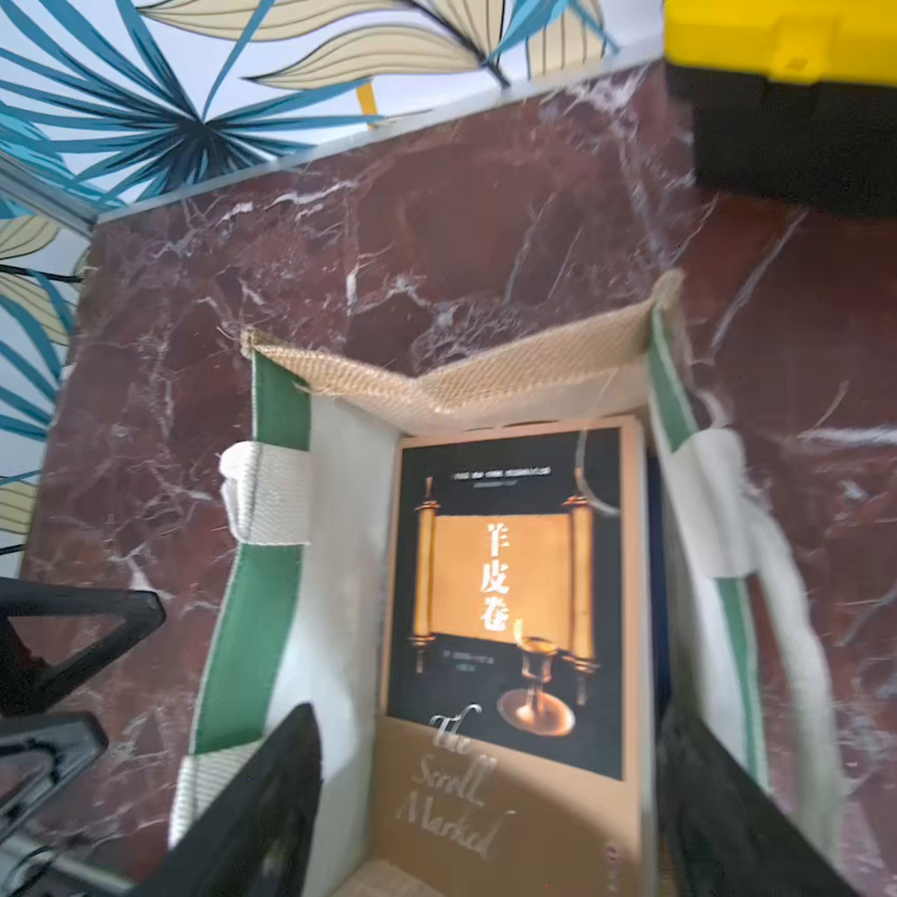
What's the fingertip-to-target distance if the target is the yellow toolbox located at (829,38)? about 32.7 cm
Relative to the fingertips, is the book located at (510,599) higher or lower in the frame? higher
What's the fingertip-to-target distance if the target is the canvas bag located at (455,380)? about 13.8 cm
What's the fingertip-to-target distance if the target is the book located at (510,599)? about 15.9 cm
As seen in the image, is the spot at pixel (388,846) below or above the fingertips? below
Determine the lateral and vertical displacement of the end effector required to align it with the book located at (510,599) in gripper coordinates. right: 1.1 cm and down: 9.0 cm
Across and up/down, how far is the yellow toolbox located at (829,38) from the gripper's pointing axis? right: 16.7 cm and up: 14.3 cm
